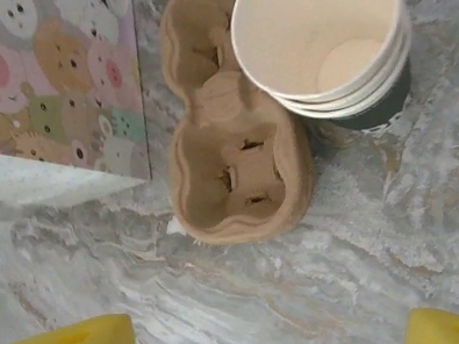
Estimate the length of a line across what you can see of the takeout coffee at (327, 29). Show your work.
Actual span ≈ 9.2 cm
Endpoints: (231, 29), (410, 29)
Apparent span = 410 - 231 = 179 px
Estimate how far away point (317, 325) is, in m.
0.344
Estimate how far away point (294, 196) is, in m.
0.300
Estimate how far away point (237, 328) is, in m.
0.372
